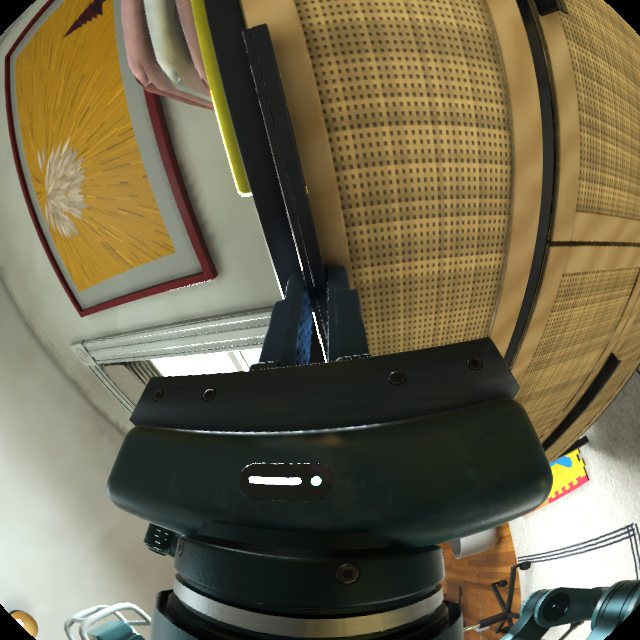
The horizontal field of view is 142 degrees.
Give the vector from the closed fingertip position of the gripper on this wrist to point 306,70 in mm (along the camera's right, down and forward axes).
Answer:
(-7, -97, -69)

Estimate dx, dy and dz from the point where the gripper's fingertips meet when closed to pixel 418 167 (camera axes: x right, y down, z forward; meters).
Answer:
(0.052, -0.059, -0.038)

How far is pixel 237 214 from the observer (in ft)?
1.82

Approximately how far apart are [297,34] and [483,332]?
234mm

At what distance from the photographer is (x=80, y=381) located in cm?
108.6

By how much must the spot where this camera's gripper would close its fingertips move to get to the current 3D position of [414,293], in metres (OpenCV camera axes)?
(0.062, 0.004, 0.010)

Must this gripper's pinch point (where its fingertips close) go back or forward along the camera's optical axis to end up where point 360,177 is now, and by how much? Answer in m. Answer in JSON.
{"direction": "back", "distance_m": 0.032}

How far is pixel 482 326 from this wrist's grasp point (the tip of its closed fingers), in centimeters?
13.4

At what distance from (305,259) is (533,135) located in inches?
6.24

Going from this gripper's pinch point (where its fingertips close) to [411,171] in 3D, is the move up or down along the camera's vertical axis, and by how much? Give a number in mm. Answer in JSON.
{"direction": "up", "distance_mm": 57}

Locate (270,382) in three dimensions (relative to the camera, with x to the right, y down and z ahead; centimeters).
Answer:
(-1.3, 1.6, 6.6)

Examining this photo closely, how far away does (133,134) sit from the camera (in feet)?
1.29

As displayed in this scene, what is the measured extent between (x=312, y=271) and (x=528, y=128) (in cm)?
15.7

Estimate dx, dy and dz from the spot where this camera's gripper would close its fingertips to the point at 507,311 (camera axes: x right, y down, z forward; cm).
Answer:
(14.4, 1.5, 1.1)

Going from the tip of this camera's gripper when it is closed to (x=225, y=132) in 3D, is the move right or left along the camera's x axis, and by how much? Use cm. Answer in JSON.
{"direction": "left", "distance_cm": 6.1}

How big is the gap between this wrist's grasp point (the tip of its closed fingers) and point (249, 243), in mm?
510

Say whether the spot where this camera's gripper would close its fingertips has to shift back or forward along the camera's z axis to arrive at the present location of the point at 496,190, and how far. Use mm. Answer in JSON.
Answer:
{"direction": "back", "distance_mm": 37}

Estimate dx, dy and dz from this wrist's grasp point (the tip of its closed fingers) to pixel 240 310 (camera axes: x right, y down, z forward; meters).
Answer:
(-0.231, -0.006, 0.575)

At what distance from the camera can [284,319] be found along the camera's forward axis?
4.32 inches

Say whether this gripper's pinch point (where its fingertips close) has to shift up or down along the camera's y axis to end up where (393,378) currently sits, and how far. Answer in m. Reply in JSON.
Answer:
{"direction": "down", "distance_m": 0.036}
